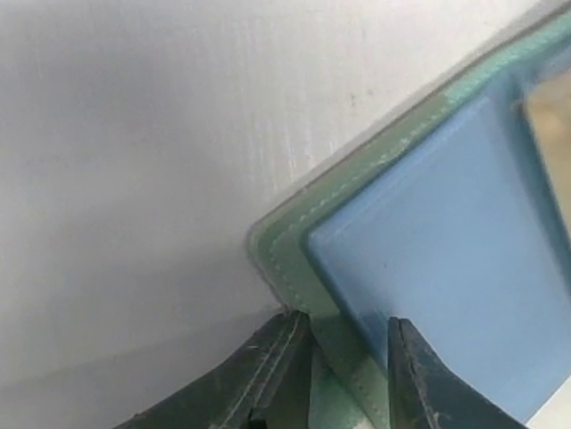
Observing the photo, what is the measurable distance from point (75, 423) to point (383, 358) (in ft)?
0.241

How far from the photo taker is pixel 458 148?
157 mm

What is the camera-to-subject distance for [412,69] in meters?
0.150

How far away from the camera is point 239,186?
0.454 ft

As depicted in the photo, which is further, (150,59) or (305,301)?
(305,301)

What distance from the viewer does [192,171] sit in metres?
0.134

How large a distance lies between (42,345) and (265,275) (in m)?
0.047

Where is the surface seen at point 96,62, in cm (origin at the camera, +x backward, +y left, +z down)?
(-12.2, 3.4, -2.7)

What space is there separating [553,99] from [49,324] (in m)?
0.130

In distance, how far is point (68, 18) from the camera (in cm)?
11.9

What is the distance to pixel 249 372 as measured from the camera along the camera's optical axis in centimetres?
10.2

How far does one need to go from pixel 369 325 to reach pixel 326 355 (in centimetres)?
1.3

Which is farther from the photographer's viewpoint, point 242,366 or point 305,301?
point 305,301

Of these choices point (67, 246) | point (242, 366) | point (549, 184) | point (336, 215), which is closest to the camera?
point (242, 366)

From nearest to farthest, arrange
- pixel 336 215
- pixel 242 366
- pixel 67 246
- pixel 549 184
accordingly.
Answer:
pixel 242 366 < pixel 67 246 < pixel 336 215 < pixel 549 184

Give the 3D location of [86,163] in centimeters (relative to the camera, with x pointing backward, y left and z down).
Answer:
(-12.5, 3.7, -0.9)

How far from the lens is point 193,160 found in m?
0.133

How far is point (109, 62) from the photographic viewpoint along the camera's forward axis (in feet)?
0.404

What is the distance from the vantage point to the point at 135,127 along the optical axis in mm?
127

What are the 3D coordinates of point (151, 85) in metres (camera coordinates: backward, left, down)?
(-0.127, 0.025, -0.024)

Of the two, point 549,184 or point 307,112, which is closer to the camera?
point 307,112

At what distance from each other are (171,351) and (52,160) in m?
0.046
